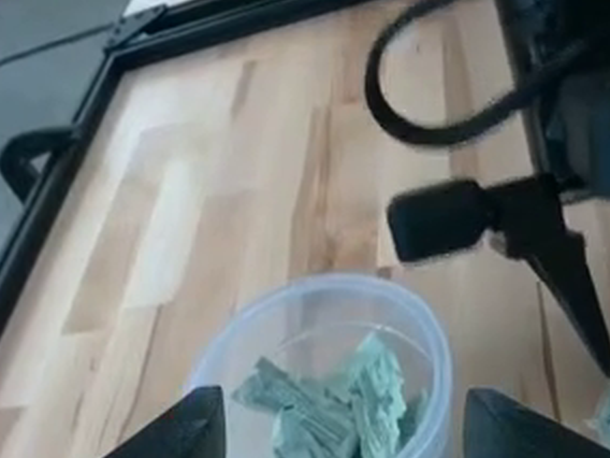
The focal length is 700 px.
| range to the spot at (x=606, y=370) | 30.1 centimeters |
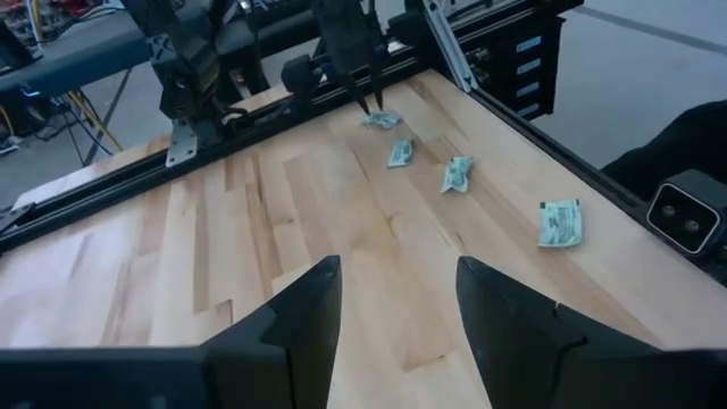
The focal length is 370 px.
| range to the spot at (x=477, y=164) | 40.6 centimeters |
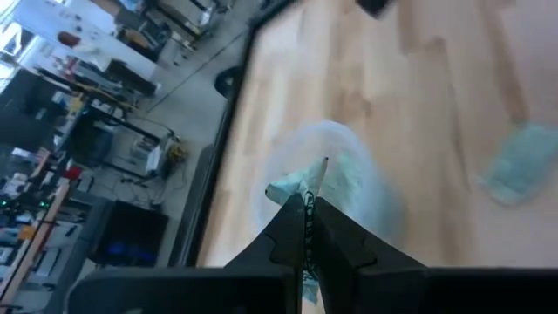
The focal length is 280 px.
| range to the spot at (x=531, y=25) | 22.1 centimeters |
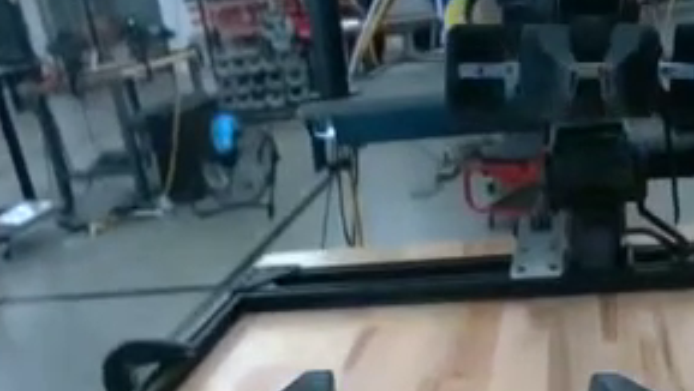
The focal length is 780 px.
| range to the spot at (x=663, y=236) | 72.8 centimeters |
